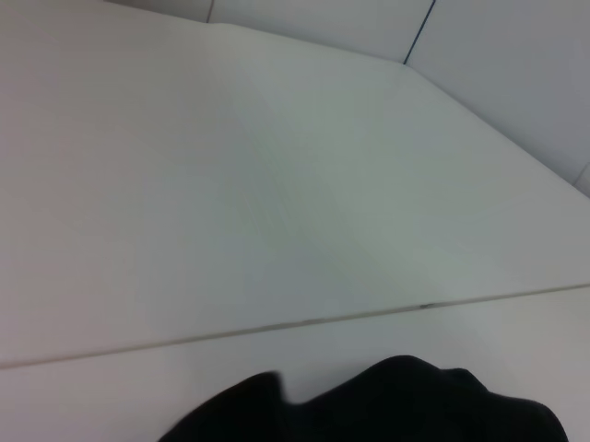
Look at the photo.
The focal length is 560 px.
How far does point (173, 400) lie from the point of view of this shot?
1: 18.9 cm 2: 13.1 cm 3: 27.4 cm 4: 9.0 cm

3

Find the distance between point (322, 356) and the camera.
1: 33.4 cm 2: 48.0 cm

1

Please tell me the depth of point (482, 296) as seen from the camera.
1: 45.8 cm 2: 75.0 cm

1

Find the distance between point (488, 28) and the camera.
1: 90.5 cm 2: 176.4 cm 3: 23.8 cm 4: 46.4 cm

1

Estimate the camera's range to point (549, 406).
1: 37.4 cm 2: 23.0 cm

1

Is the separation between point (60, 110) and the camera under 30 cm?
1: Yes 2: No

2

